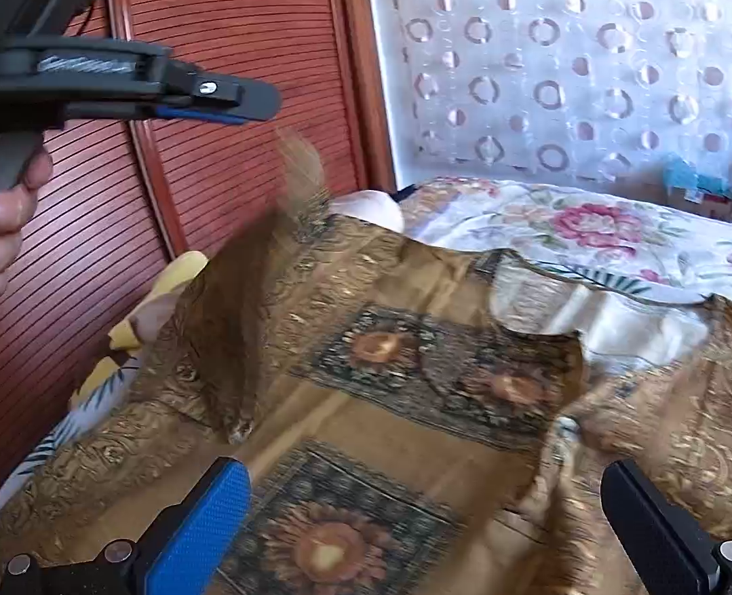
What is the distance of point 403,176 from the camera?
92.79 inches

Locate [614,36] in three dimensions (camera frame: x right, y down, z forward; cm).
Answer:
(94.6, -111.9, 128.1)

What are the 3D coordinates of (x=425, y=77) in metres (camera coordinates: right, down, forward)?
(0.261, -1.127, 1.951)

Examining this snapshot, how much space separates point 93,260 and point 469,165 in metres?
1.769

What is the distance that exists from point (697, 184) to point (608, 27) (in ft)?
2.444

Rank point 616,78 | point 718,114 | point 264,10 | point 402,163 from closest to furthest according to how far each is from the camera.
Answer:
point 264,10 < point 718,114 < point 616,78 < point 402,163

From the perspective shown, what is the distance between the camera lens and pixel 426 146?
7.082ft

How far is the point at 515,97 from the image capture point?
1715mm

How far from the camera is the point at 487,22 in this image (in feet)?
5.239

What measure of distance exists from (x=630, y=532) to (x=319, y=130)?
1278 millimetres

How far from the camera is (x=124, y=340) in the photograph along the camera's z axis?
0.593 metres

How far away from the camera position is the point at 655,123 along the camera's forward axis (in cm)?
135.5

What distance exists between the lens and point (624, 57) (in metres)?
1.302

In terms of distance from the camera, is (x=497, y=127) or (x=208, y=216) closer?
(x=208, y=216)

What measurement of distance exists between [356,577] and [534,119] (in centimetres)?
194.4

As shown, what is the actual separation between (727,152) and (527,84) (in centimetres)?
92.4

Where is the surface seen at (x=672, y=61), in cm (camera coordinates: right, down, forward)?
(115.2, -100.4, 117.2)

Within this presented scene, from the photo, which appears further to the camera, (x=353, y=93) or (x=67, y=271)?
(x=353, y=93)

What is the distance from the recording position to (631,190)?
1.562 meters

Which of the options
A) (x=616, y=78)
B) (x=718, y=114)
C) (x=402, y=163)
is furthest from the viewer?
(x=402, y=163)

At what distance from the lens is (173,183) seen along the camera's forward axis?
2.930 ft

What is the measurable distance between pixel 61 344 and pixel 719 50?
7.472 ft

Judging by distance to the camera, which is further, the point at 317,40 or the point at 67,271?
the point at 317,40
